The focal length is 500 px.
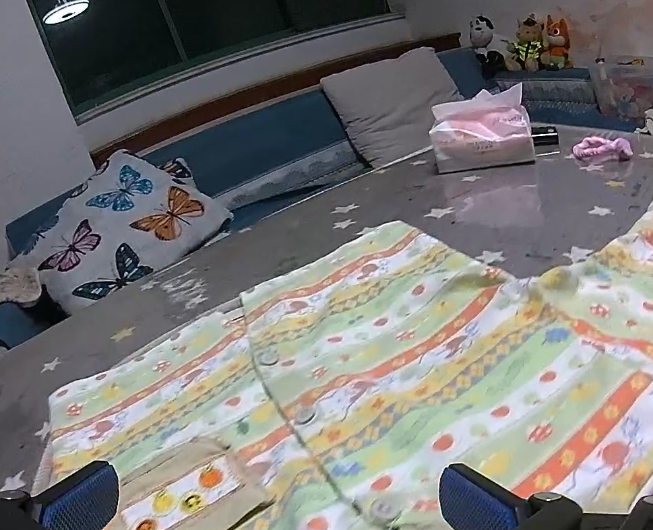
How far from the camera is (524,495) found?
0.171 m

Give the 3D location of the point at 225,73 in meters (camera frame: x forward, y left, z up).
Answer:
(2.435, 0.496, 1.008)

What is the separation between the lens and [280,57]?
2563 millimetres

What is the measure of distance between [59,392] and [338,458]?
24.8cm

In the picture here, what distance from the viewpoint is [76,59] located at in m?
2.239

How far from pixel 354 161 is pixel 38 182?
1.290m

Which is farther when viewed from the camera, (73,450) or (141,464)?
(73,450)

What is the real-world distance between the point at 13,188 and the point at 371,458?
1.948 m

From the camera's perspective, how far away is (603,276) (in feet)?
0.931

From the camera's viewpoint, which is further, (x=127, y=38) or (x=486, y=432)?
(x=127, y=38)

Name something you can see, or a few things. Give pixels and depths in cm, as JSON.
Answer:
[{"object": "little fruit pocket", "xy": [182, 512], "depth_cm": 22.1}, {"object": "pink tissue pack", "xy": [482, 135], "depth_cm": 56.0}, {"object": "star-print table", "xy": [580, 196], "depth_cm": 43.5}, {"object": "small patterned shirt", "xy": [385, 357], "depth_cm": 29.7}]

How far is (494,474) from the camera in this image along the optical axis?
186mm

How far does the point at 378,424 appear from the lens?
237 millimetres

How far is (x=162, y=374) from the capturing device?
1.159 feet

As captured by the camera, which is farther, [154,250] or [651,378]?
[154,250]

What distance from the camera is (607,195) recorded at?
0.422 m

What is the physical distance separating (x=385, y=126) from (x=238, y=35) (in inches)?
48.28

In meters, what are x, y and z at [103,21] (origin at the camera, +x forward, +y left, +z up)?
(2.259, 1.127, 1.347)
